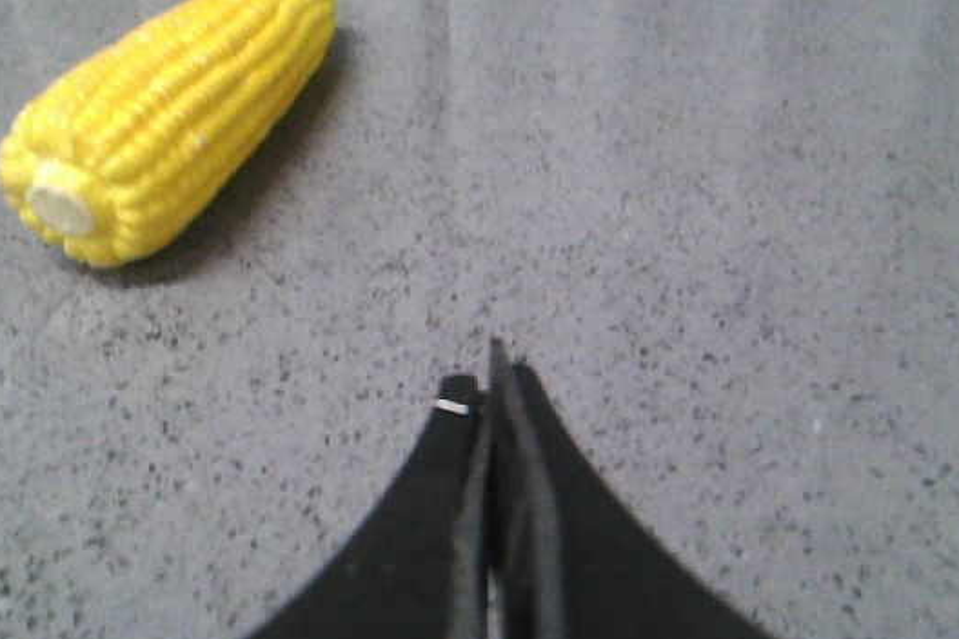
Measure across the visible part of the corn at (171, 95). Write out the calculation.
Real size ≈ 4.8 cm
Opposite edges: (118, 42), (240, 164)
Apparent size = √((240 - 118)² + (164 - 42)²) = 173 px
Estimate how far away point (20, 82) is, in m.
0.349
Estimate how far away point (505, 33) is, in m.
0.387
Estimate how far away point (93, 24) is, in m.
0.400
